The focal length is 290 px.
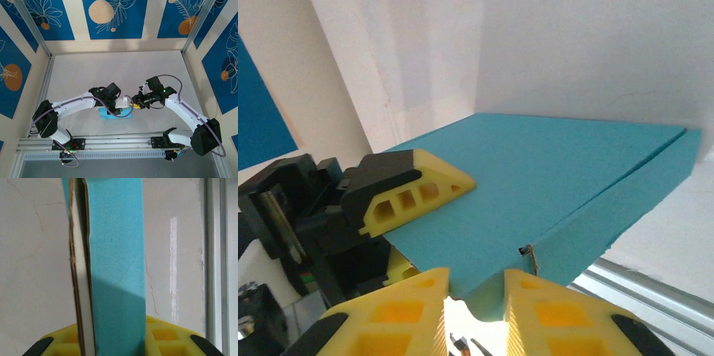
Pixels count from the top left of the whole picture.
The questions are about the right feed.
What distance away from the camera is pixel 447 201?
146 mm

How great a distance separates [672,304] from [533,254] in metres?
0.190

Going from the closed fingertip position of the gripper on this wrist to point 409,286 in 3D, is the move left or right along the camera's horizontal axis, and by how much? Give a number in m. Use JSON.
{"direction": "left", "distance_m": 0.019}

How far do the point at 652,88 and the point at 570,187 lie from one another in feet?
0.296

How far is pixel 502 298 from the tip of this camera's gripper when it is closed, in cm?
1.2

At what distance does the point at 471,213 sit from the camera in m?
0.134

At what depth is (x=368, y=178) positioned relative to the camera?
0.138 meters

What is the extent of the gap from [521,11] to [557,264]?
7.19 inches

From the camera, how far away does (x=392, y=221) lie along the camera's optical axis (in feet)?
0.450

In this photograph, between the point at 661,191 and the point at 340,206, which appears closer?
the point at 340,206

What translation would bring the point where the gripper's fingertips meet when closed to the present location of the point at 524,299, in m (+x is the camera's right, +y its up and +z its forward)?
(0.011, 0.004, -0.023)

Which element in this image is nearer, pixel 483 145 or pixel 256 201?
pixel 256 201

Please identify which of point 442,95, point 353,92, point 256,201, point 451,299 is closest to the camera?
point 451,299

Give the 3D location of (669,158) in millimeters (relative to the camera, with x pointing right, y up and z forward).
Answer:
(97, 10, 145)

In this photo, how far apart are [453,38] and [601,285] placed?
27.5 cm

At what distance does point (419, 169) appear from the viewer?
138mm

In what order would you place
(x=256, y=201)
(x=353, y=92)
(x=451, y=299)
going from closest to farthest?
(x=451, y=299) < (x=256, y=201) < (x=353, y=92)

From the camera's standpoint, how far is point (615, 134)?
0.559 feet

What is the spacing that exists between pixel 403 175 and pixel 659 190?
0.130 m

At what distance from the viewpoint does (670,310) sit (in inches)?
8.87

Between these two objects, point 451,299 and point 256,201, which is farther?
point 256,201

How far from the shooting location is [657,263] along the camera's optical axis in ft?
0.710

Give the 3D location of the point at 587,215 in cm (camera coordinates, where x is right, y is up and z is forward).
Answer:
(4.5, -1.5, 11.6)

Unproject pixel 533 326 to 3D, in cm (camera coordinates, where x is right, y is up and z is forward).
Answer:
(1.2, -3.1, 6.0)

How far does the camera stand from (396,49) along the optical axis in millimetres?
374

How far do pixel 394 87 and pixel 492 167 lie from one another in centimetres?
31.3

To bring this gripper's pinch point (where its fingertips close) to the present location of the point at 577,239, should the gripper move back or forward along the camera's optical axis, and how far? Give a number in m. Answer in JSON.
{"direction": "forward", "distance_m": 0.024}
